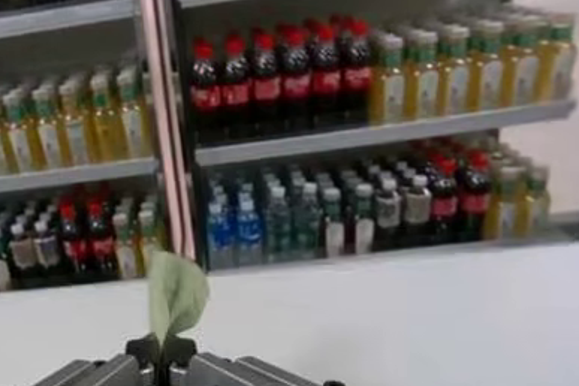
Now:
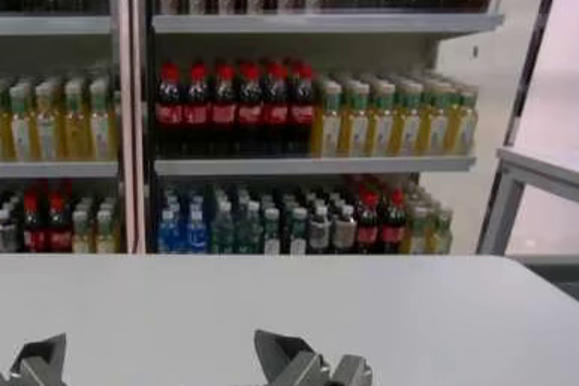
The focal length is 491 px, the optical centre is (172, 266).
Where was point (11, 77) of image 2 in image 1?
[33, 79]
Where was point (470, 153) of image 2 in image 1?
[569, 95]
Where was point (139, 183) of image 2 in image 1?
[181, 176]
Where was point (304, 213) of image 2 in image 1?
[369, 189]
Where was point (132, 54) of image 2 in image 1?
[159, 36]
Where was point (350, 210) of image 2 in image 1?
[423, 180]
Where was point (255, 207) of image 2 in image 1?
[311, 189]
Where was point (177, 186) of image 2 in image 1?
[222, 174]
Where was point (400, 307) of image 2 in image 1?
[559, 330]
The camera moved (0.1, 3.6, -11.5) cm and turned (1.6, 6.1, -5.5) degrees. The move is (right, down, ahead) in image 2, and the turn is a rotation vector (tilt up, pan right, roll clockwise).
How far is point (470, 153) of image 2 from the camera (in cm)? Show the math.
In image 1: (569, 95)
Lens distortion: small
Without the rotation = (569, 95) rotated by (-1.6, -6.1, 5.5) degrees = (499, 156)
Parallax in x = 499 − 470 = 29 px
Pixels from centre = 499 − 172 = 327 px
Depth = (focal length × move right − pixels from centre × move ahead) ÷ parallax = (491 × 0.1 − 327 × (-11.5)) ÷ 29 = (49.1 − (-3760.5)) ÷ 29 = 3809.6 ÷ 29 = 131.4 cm
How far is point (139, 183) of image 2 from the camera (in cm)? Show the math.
In image 1: (181, 176)
Lens distortion: small
Without the rotation = (181, 176) rotated by (-1.6, -6.1, 5.5) degrees = (137, 189)
Parallax in y = 189 − 183 = 6 px, too small to triangulate
Depth by eye ≈ 124.3 cm
